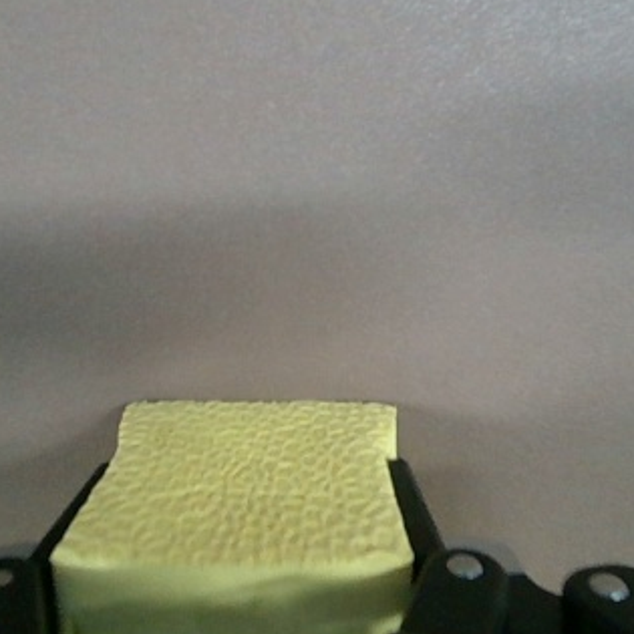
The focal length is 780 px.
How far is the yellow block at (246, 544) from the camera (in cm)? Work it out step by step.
Actual size ≈ 5.2 cm
Edges: (59, 544), (407, 544)
Size in the image = 407 - 59 = 348 px
Depth = focal length × actual size / size in the image = 780 × 5.2 / 348 = 11.7 cm
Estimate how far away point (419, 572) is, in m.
0.12
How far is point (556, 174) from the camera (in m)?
0.16
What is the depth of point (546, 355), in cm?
16.6
